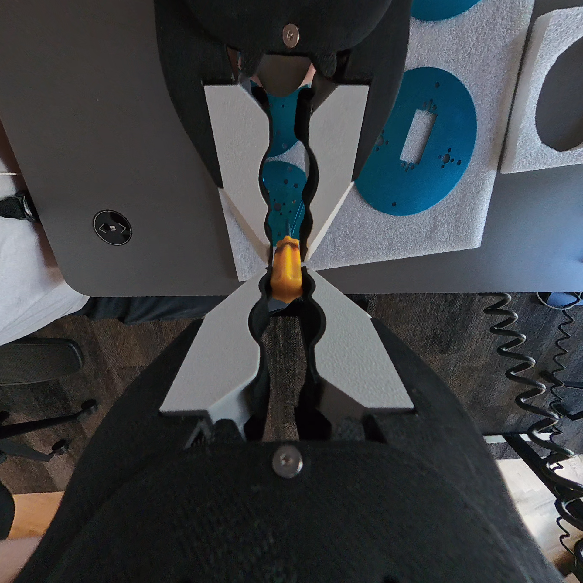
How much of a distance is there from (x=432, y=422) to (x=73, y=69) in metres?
0.318

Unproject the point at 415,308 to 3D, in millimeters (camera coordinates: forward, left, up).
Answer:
(1156, -587, -82)

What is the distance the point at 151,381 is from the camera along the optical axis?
7.1 centimetres

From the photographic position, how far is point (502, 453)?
172.9 cm

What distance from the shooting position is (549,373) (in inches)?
54.68

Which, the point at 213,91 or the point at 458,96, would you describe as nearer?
the point at 213,91

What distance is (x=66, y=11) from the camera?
17.7cm

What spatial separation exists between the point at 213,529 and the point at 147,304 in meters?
0.454

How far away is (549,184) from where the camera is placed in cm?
26.2

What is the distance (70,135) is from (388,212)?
11.69 inches

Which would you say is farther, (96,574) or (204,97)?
(204,97)

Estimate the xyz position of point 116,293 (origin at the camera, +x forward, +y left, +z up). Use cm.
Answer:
(27.1, 19.4, -0.2)

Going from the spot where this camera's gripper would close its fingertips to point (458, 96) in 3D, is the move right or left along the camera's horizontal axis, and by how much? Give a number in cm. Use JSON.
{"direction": "right", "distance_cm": 15.0}

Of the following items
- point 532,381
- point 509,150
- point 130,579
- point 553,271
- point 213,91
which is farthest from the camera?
point 532,381

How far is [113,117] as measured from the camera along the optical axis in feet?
0.674

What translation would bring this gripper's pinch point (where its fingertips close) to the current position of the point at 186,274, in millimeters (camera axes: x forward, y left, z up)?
(116, 114, 5)

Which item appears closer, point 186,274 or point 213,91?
point 213,91

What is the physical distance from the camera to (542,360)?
1363 mm

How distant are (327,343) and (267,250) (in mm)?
88

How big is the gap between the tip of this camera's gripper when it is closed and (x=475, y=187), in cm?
23.6

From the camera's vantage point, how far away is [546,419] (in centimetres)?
37.1

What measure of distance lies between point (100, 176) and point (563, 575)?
211.15 inches

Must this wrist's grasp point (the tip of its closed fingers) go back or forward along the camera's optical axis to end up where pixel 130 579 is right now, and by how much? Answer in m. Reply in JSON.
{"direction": "back", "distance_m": 0.116}

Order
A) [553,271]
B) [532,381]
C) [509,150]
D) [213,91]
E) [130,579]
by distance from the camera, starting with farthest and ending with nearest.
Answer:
1. [532,381]
2. [553,271]
3. [509,150]
4. [213,91]
5. [130,579]

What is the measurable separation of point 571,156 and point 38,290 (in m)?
0.565

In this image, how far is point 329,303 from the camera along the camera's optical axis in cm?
10.3

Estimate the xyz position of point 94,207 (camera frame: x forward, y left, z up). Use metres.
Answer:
(0.233, 0.188, 0.080)
